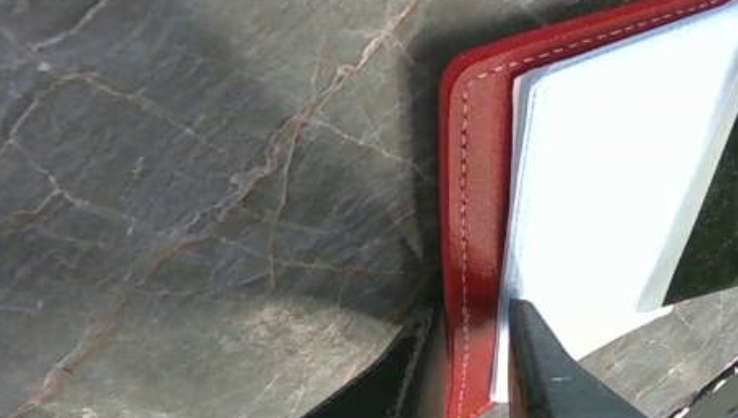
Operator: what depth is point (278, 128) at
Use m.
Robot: 0.106 metres
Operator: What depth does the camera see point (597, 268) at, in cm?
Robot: 15.5 centimetres
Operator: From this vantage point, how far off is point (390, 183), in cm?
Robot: 12.1 centimetres
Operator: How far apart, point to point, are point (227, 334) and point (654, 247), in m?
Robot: 0.097 metres
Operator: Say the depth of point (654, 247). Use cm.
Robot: 15.8 centimetres
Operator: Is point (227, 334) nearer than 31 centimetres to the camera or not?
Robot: Yes
